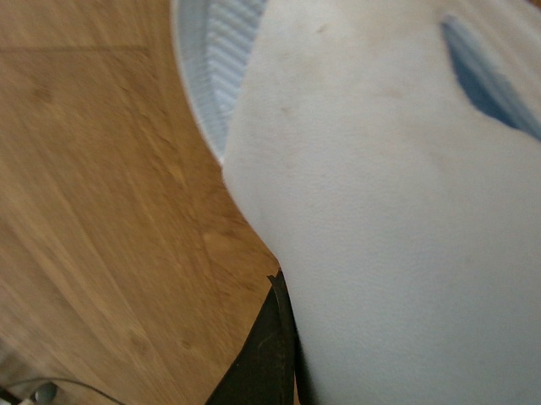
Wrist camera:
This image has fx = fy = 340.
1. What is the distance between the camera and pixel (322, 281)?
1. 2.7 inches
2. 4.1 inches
1.
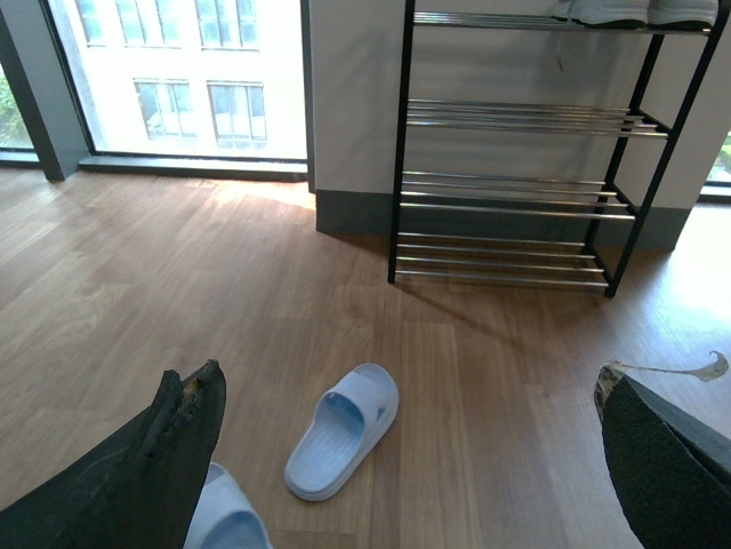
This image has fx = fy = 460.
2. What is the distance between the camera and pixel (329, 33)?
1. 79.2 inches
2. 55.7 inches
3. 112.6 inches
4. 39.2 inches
4.
